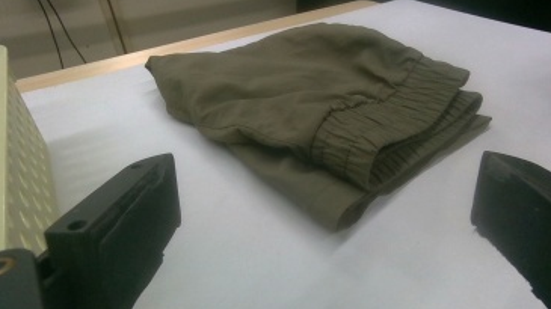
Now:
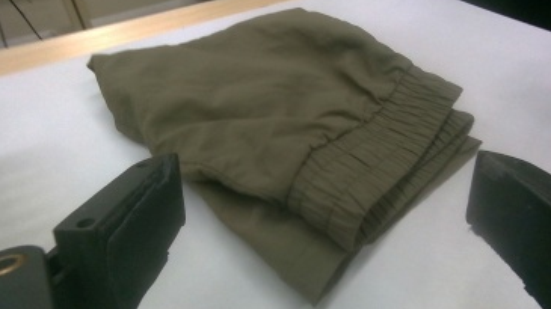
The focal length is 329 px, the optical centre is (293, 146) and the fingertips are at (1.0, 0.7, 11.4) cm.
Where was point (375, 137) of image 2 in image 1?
[389, 110]
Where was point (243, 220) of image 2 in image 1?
[273, 170]
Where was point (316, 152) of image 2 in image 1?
[335, 113]
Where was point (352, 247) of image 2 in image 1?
[367, 183]
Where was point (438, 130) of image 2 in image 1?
[448, 105]
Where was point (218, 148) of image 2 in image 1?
[253, 116]
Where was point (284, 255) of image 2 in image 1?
[309, 192]
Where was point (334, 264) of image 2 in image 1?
[352, 199]
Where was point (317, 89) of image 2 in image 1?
[338, 81]
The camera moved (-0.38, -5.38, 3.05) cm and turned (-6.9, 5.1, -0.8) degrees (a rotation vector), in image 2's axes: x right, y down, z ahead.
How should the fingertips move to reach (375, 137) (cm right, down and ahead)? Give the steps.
Same point in image 1: (389, 110)
Lens distortion: small
With the camera's turn undone = (389, 110) rotated by (6.9, -5.1, 0.8) degrees = (360, 72)
Shift in y = 72 - 137 = -65 px
Pixels from centre = 72 - 146 = -74 px
Depth = (focal length · move down - pixels from centre · move ahead) / shift = (329 · (-5.38) - (-74) · 3.05) / (-65) = (-1770.02 - (-225.7)) / (-65) = -1544.32 / (-65) = 23.8 cm
Right of the camera = (x - centre x) · depth / focal length = (375 - 293) · 23.8 / 329 = 5.9 cm
Down from the camera = (y - centre y) · depth / focal length = (137 - 146) · 23.8 / 329 = -0.7 cm
Offset = (right, down, depth) - fingertips = (5.9, -0.7, 23.8) - (1.0, 0.7, 11.4) = (4.9, -1.4, 12.4) cm
Between the fingers? no
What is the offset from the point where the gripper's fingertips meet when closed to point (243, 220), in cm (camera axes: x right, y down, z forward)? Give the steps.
Same point in image 1: (273, 170)
Lens distortion: small
With the camera's turn undone = (273, 170) rotated by (6.9, -5.1, 0.8) degrees = (243, 130)
Shift in y = 130 - 220 = -90 px
Pixels from centre = 130 - 146 = -16 px
Depth = (focal length · move down - pixels from centre · move ahead) / shift = (329 · (-5.38) - (-16) · 3.05) / (-90) = (-1770.02 - (-48.8)) / (-90) = -1721.22 / (-90) = 19.1 cm
Right of the camera = (x - centre x) · depth / focal length = (243 - 293) · 19.1 / 329 = -2.9 cm
Down from the camera = (y - centre y) · depth / focal length = (220 - 146) · 19.1 / 329 = 4.3 cm
Offset = (right, down, depth) - fingertips = (-2.9, 4.3, 19.1) - (1.0, 0.7, 11.4) = (-3.9, 3.6, 7.7) cm
Between the fingers? no
